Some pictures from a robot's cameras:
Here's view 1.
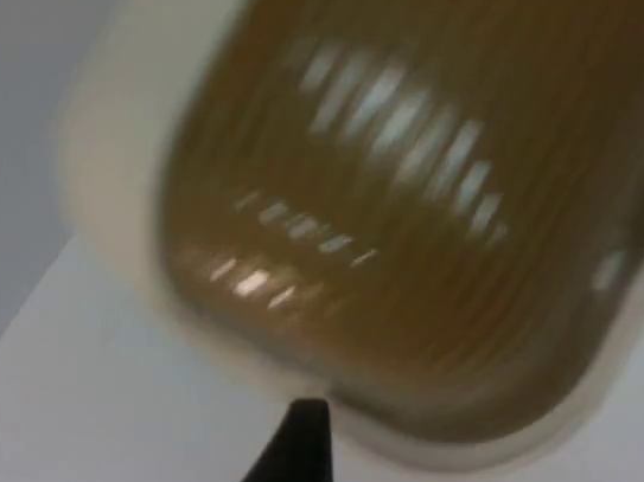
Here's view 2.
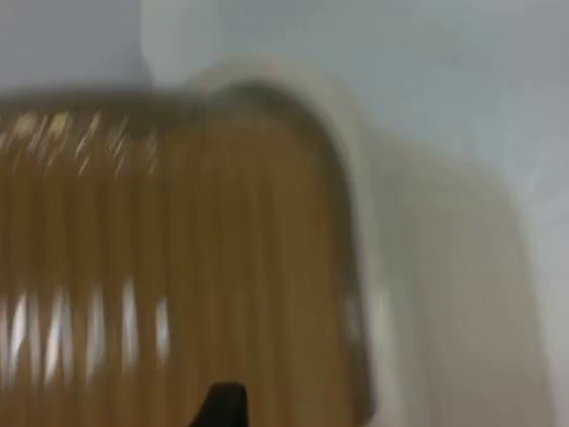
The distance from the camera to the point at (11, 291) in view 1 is 57.8cm.
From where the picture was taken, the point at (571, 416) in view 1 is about 37.2cm away.
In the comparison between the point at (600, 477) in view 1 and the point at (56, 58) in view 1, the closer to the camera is the point at (600, 477) in view 1.
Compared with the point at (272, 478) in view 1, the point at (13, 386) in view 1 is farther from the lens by 44.7cm.
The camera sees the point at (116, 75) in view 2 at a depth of 57.9cm.
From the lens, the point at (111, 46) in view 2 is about 57.7cm away.
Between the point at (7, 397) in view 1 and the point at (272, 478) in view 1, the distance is 50.8cm.
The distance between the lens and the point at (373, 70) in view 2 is 36.8cm.
